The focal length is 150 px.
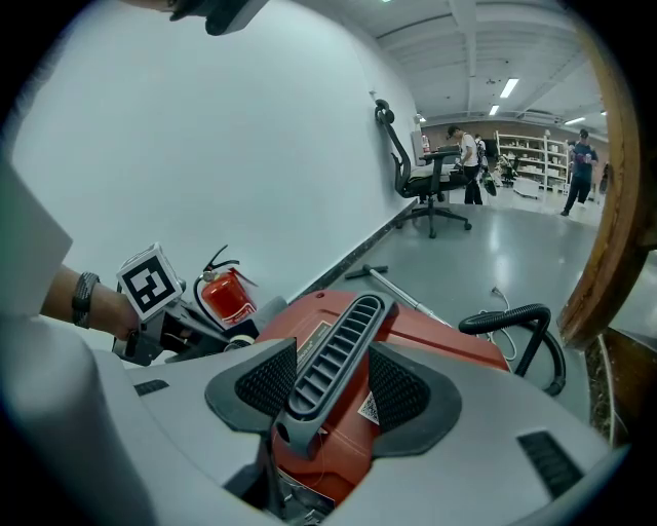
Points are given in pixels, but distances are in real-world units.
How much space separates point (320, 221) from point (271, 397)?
0.803 m

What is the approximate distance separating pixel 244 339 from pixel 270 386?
0.217 metres

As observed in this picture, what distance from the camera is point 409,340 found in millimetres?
126

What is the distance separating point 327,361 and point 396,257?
102.9 centimetres

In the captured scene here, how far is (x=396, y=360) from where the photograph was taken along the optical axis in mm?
74

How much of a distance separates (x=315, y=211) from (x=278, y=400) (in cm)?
78.9

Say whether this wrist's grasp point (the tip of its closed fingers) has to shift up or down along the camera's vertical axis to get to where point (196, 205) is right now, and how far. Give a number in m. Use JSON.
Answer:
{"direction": "up", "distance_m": 0.253}

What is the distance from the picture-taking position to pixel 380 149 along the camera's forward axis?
1.112 meters

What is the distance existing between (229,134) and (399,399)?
2.545 ft

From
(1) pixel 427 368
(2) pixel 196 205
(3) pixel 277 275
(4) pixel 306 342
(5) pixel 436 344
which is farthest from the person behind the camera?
(3) pixel 277 275

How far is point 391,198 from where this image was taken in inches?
54.08

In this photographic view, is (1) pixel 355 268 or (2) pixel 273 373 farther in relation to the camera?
(1) pixel 355 268

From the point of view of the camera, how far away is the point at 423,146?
1.150 m

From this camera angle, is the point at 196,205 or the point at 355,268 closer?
the point at 196,205

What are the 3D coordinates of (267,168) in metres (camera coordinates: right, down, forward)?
(-0.260, -0.400, 0.556)

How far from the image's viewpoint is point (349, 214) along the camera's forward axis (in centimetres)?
96.8

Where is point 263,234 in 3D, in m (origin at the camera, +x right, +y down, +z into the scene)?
(-0.277, -0.127, 0.605)

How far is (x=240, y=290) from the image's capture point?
463 millimetres

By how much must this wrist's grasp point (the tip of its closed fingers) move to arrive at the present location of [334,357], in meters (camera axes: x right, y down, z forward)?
(0.010, 0.014, -0.003)

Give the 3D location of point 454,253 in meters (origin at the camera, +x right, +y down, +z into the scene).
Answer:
(0.827, -0.081, 0.868)

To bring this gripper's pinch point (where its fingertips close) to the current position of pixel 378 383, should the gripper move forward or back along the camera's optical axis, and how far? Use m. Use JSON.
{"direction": "back", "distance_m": 0.020}

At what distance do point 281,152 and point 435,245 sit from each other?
3.749ft

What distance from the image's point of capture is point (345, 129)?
0.800 meters

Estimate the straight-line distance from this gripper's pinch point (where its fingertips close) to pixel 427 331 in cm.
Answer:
10.0

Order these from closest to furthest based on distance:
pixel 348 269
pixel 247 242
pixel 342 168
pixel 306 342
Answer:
pixel 306 342, pixel 247 242, pixel 342 168, pixel 348 269

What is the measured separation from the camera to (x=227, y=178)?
1.504 ft
